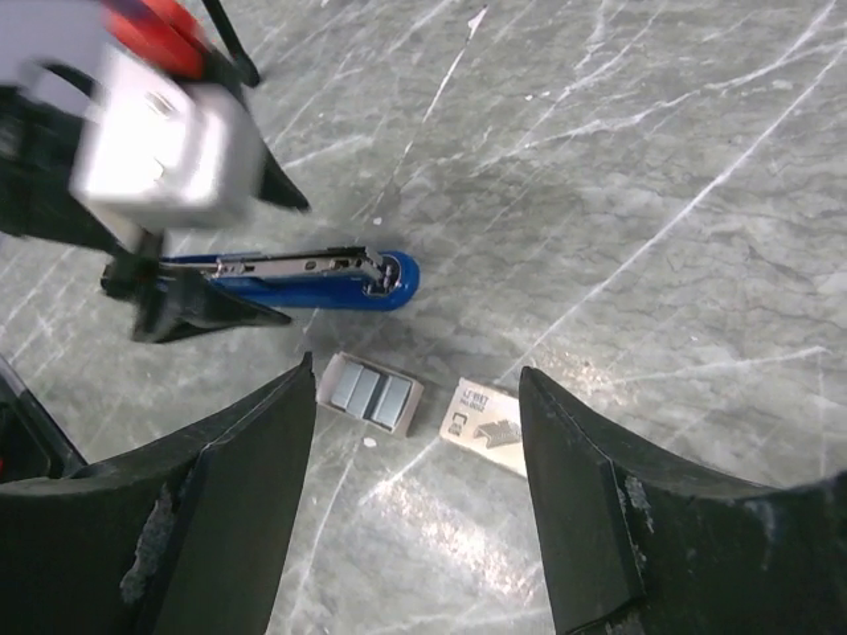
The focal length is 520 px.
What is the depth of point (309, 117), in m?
0.415
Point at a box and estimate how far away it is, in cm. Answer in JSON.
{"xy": [481, 422], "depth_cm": 24.5}
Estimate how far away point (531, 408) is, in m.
0.129
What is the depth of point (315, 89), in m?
0.425
